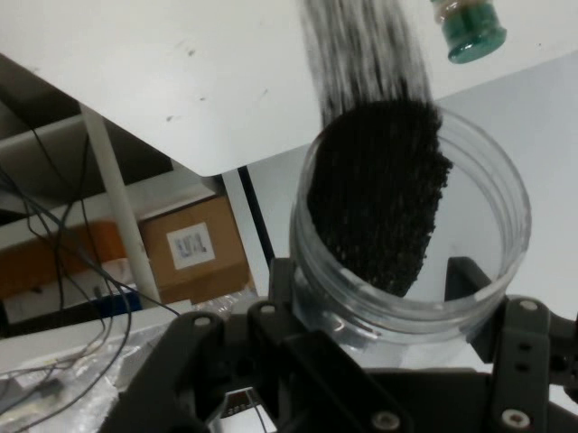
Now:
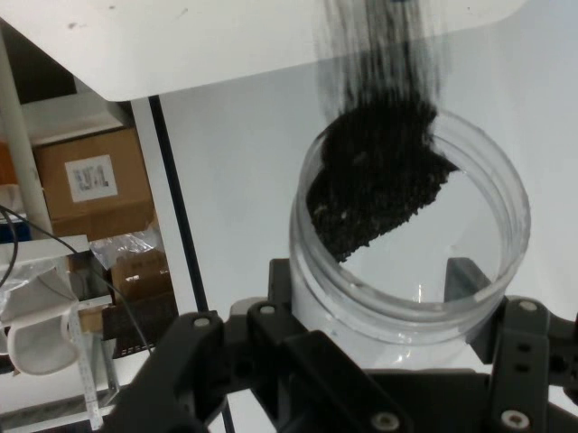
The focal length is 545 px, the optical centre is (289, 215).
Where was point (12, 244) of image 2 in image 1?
[126, 315]
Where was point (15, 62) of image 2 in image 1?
[119, 148]
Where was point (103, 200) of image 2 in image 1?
[202, 265]
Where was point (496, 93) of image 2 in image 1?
out of view
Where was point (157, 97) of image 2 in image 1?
[245, 168]
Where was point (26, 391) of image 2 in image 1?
out of view
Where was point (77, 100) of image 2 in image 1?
[174, 176]
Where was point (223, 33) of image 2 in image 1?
[301, 105]
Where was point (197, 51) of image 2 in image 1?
[278, 124]
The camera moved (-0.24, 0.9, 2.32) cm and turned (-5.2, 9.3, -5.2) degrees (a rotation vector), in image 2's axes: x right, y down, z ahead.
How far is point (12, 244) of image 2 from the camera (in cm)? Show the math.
In image 1: (126, 315)
Lens distortion: small
Corrected for the turn = (126, 315) rotated by (5.2, -9.3, 5.2) degrees = (20, 249)
Shift in x = 20 - 12 = 8 px, too small to triangulate
Depth ≈ 87.4 cm
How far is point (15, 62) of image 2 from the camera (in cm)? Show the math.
In image 1: (119, 148)
Lens distortion: small
Corrected for the turn = (119, 148) rotated by (5.2, -9.3, 5.2) degrees = (22, 70)
Shift in y = 70 - 62 = 8 px, too small to triangulate
Depth ≈ 117.6 cm
